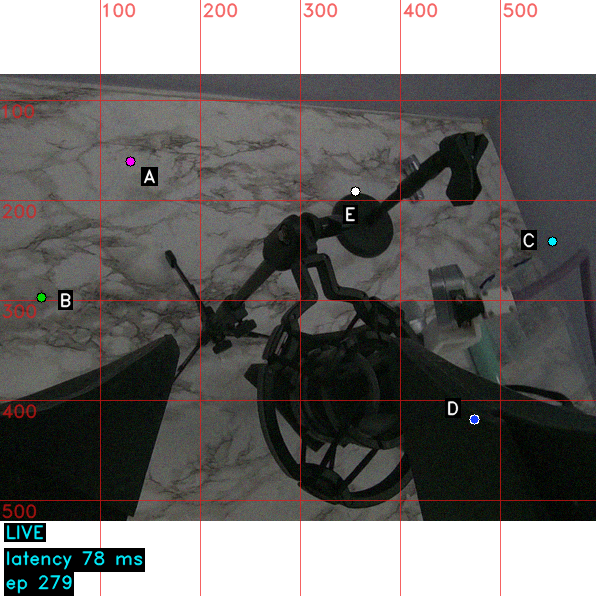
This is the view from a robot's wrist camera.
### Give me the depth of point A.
around 0.472m

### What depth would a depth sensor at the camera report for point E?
around 0.611m

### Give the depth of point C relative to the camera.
around 0.766m

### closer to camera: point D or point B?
point D

